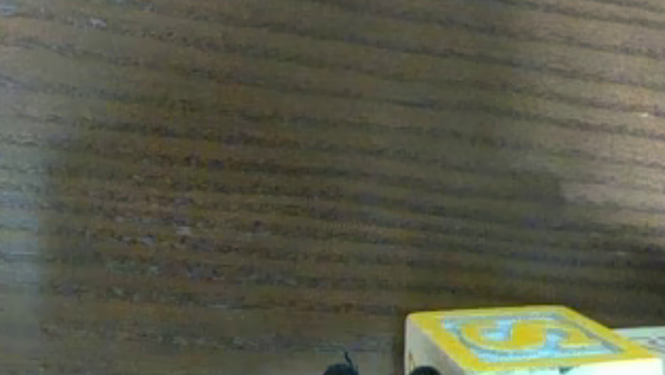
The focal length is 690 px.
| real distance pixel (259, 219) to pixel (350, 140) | 20 millimeters |
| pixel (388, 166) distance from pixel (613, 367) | 47 millimeters |
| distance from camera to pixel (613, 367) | 94 millimeters |
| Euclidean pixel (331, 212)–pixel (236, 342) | 26 millimeters |
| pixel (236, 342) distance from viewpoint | 114 millimeters |
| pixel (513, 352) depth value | 99 millimeters |
